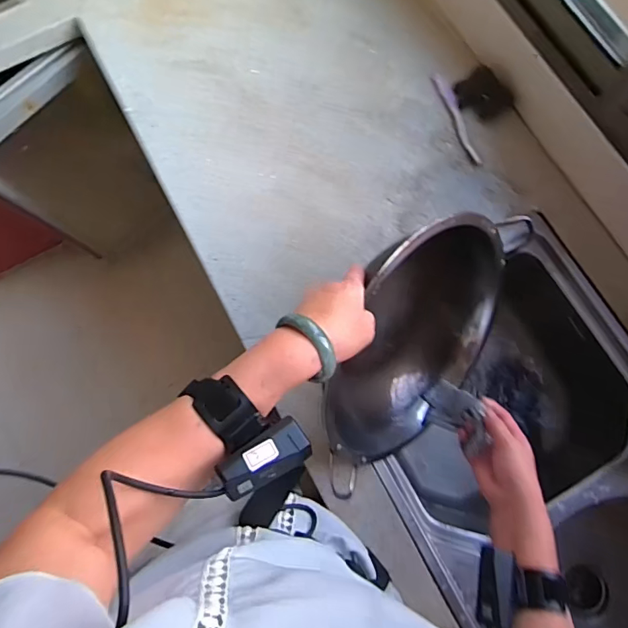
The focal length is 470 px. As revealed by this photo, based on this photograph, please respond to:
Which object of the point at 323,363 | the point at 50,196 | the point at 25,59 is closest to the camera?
the point at 323,363

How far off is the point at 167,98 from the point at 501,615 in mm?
871

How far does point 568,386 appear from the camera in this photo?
2.627ft

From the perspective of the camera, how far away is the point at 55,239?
59.18 inches

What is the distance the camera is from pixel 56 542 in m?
0.303

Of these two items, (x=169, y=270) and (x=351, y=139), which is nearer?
(x=351, y=139)

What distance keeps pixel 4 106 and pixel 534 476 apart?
109.6cm

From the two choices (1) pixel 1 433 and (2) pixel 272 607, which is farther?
(1) pixel 1 433

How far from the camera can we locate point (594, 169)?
685 mm

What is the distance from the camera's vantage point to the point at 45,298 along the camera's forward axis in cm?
160.8

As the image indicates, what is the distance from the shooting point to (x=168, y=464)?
34.9 centimetres

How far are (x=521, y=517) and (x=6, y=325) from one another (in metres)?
1.685

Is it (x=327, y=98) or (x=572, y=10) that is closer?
(x=572, y=10)

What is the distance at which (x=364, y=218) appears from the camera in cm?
73.5

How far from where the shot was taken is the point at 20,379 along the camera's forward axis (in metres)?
1.681

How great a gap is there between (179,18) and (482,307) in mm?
746

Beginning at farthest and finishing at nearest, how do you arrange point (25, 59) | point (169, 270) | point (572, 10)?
1. point (169, 270)
2. point (25, 59)
3. point (572, 10)

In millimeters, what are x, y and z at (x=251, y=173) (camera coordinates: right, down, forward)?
(-103, -235, 776)

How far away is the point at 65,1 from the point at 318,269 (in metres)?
0.709

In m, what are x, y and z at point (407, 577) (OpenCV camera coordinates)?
(0.126, 0.351, 0.633)

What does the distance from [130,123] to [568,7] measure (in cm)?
69.1

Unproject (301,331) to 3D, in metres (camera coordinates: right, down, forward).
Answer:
(-0.010, 0.014, 0.401)

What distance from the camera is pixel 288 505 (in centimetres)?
49.6
